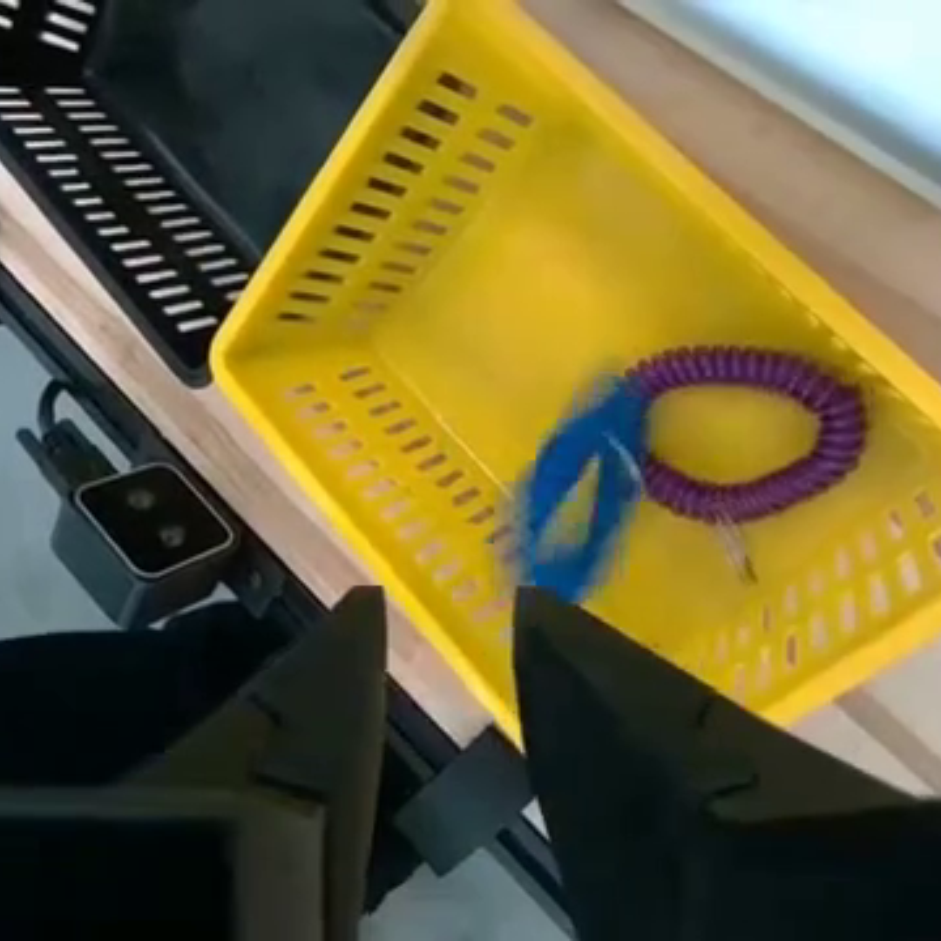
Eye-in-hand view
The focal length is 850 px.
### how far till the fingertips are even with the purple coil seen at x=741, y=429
10.6 cm

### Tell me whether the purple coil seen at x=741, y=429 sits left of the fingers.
no

